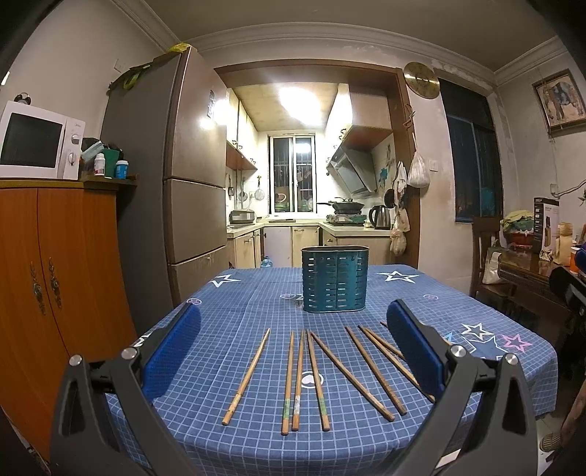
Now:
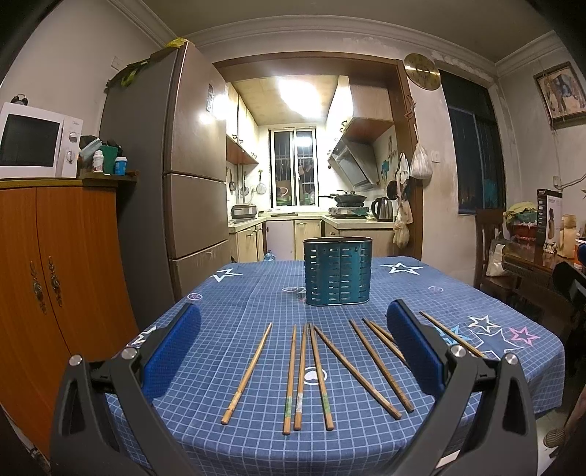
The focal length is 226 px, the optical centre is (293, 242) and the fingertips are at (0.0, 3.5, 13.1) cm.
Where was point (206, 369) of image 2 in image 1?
[207, 373]
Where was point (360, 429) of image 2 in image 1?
[355, 430]
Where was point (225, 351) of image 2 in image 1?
[225, 355]
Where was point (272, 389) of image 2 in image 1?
[270, 392]
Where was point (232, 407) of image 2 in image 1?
[233, 409]
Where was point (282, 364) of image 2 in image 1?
[280, 368]
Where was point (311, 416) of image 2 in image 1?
[308, 418]
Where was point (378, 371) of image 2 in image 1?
[372, 375]
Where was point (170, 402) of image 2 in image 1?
[172, 404]
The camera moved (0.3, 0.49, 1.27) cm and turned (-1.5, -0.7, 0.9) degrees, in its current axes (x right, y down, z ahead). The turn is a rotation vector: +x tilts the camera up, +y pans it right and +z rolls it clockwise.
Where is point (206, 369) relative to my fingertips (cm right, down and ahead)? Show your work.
Same point in image 1: (207, 373)
Lens distortion: too large to triangulate
Depth by eye: about 26.4 cm
Right of the camera: about -12.3 cm
Down from the camera: about 18.0 cm
From the fingertips = (right, down, depth) - fingertips = (-12.3, 18.0, 26.4) - (0.0, 3.5, 13.1) = (-12.3, 14.5, 13.3) cm
Is that point where the fingertips would close? no
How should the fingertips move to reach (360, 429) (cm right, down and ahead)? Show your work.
Same point in image 1: (355, 430)
Lens distortion: too large to triangulate
Depth by eye: about 15.8 cm
Right of the camera: about 6.6 cm
Down from the camera: about 18.6 cm
From the fingertips = (right, down, depth) - fingertips = (6.6, 18.6, 15.8) - (0.0, 3.5, 13.1) = (6.6, 15.1, 2.7) cm
Is that point where the fingertips would close? no
